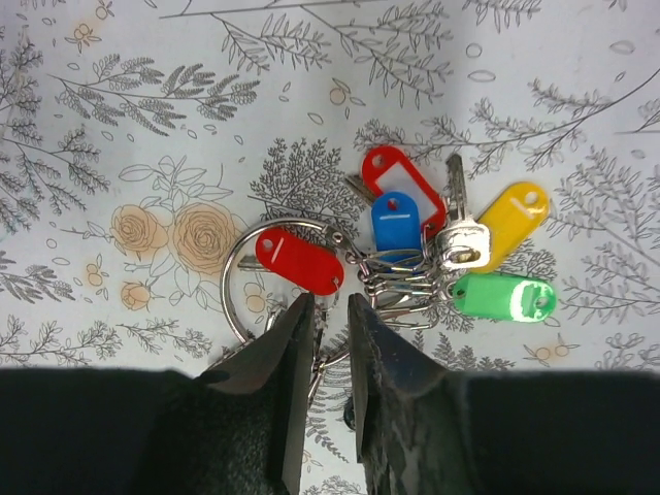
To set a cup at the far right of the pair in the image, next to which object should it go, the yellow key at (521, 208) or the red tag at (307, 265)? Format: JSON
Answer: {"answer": "the yellow key"}
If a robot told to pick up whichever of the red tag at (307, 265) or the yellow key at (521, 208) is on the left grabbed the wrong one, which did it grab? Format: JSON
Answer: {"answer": "the yellow key"}
